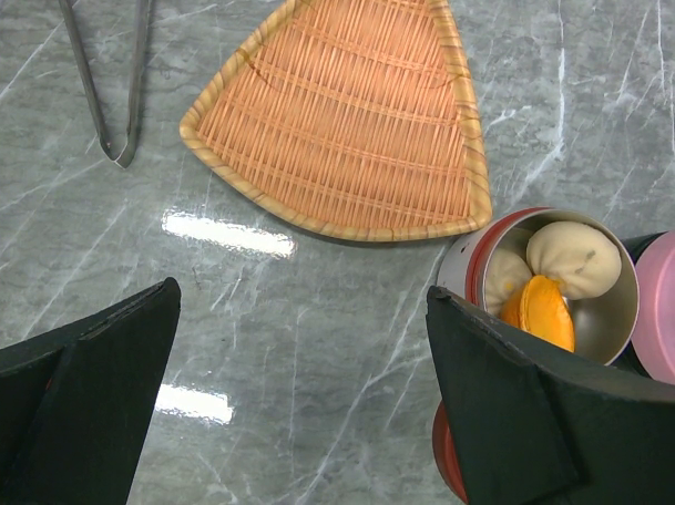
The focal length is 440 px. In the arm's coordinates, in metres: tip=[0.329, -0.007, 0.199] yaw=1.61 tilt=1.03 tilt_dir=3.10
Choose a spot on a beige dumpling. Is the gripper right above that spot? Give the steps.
Beige dumpling: at (570, 253)
Where the gripper would land: (280, 299)
Gap right in the image ≈ 0.183 m
Gap up in the image ≈ 0.031 m
Image right, in the arm's axes = (cos(yaw), sin(yaw)) = (cos(1.61), sin(1.61)) = (-0.039, 0.999)
Image up, in the arm's axes = (-sin(yaw), cos(yaw)) = (-0.999, -0.039)
Move = gap right × image right + gap up × image up = 0.183 × (-0.039, 0.999) + 0.031 × (-0.999, -0.039) = (-0.038, 0.182) m
Target = tip + move = (0.329, -0.007) + (-0.038, 0.182) = (0.291, 0.175) m
Distance to move = √((-0.038)² + 0.182²) = 0.186 m
Lined up (within 0.02 m)? 0.186 ≥ 0.02, so no
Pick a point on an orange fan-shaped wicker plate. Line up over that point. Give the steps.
Orange fan-shaped wicker plate: at (338, 117)
Where the gripper would land: (280, 299)
Gap right in the image ≈ 0.042 m
Gap up in the image ≈ 0.142 m
Image right, in the arm's axes = (cos(yaw), sin(yaw)) = (cos(1.61), sin(1.61)) = (-0.039, 0.999)
Image up, in the arm's axes = (-sin(yaw), cos(yaw)) = (-0.999, -0.039)
Move = gap right × image right + gap up × image up = 0.042 × (-0.039, 0.999) + 0.142 × (-0.999, -0.039) = (-0.143, 0.036) m
Target = tip + move = (0.329, -0.007) + (-0.143, 0.036) = (0.186, 0.029) m
Distance to move = √((-0.143)² + 0.036²) = 0.147 m
Already lined up (within 0.02 m)? 0.147 ≥ 0.02, so no
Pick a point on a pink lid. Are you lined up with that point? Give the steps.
Pink lid: at (654, 333)
Where the gripper would land: (280, 299)
Gap right in the image ≈ 0.242 m
Gap up in the image ≈ -0.021 m
Image right, in the arm's axes = (cos(yaw), sin(yaw)) = (cos(1.61), sin(1.61)) = (-0.039, 0.999)
Image up, in the arm's axes = (-sin(yaw), cos(yaw)) = (-0.999, -0.039)
Move = gap right × image right + gap up × image up = 0.242 × (-0.039, 0.999) + (-0.021) × (-0.999, -0.039) = (0.012, 0.243) m
Target = tip + move = (0.329, -0.007) + (0.012, 0.243) = (0.341, 0.236) m
Distance to move = √(0.012² + 0.243²) = 0.243 m
Lined up (within 0.02 m)? 0.243 ≥ 0.02, so no
